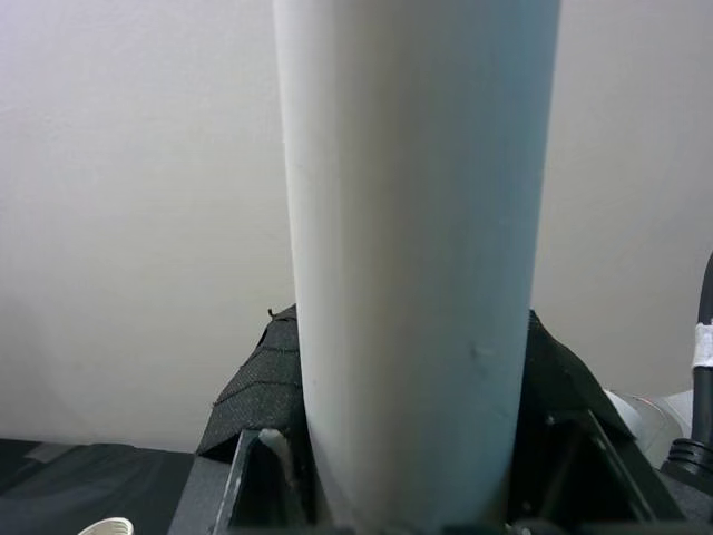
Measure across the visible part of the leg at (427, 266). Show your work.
Real span ~ 3.3 cm
Edge pixels: (293, 266), (533, 266)
Span in the image = 533 - 293 = 240 px
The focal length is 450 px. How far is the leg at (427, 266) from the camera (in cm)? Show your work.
Depth = focal length * real span / span in the image = 450 * 3.3 / 240 = 6.2 cm
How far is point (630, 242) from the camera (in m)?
0.458
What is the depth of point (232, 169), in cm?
52.7
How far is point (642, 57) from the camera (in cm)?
41.2
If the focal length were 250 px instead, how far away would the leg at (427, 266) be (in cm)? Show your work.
Depth = focal length * real span / span in the image = 250 * 3.3 / 240 = 3.4 cm
